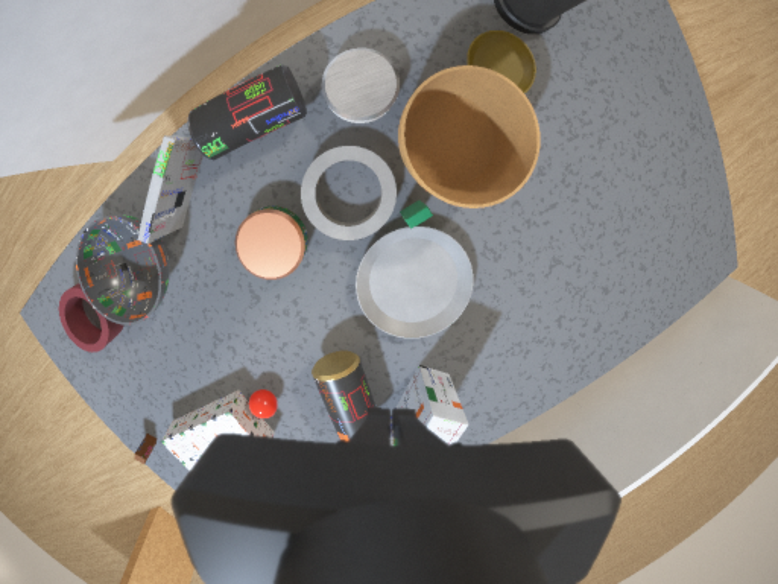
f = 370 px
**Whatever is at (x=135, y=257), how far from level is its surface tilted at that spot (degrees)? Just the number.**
0

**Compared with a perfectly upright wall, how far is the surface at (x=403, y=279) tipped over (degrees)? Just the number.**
90

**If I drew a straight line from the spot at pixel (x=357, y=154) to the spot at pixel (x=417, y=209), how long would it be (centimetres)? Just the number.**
9.0

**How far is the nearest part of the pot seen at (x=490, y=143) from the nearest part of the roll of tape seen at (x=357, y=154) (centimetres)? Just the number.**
1.8

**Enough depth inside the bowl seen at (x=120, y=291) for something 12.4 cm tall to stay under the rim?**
No.

